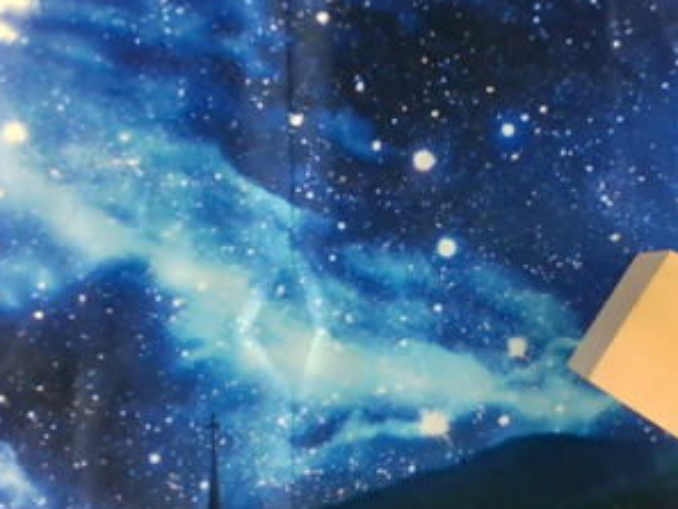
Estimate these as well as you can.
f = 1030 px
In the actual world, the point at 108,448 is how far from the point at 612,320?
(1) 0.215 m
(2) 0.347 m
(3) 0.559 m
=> 1
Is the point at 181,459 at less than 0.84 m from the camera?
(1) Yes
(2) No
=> 1
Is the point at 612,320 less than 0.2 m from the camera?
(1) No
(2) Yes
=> 1
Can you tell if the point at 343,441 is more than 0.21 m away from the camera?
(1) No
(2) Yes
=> 2
